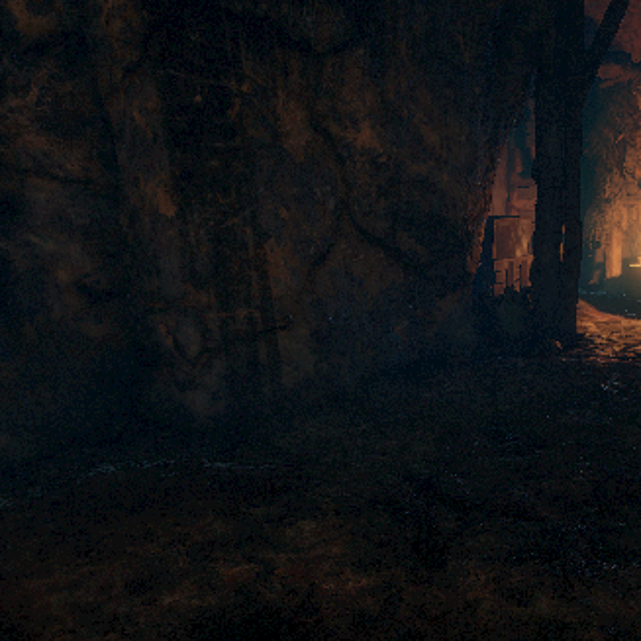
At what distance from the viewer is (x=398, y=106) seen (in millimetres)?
6655

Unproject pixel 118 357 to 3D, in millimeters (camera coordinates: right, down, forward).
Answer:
(-1986, 416, 6470)

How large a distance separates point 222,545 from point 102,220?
13.2 feet

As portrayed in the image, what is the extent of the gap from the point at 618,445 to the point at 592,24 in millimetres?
8454

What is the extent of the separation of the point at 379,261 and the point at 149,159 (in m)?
2.60

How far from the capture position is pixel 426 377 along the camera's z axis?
691 centimetres

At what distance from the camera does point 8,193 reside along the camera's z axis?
620cm

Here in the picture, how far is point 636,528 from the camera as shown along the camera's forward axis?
3301 millimetres

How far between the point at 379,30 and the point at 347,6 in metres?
0.47

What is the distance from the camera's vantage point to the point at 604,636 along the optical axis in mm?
2417

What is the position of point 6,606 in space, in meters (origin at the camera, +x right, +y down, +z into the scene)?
(-1.53, 1.41, 3.06)

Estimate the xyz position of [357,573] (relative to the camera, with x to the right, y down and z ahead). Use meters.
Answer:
(0.19, 1.30, 3.05)

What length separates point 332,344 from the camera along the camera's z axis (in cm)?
611

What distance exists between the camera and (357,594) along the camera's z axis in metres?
2.90

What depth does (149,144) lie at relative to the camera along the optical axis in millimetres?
5535

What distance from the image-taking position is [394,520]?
11.7ft

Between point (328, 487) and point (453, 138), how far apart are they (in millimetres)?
4538

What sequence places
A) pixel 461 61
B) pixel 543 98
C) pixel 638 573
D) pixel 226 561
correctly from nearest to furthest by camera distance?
pixel 638 573, pixel 226 561, pixel 461 61, pixel 543 98

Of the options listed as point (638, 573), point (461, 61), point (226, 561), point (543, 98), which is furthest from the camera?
point (543, 98)

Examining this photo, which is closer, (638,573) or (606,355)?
(638,573)

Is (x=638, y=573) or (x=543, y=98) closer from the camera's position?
(x=638, y=573)

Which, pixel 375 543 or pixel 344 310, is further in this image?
pixel 344 310

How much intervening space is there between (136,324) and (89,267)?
885 mm
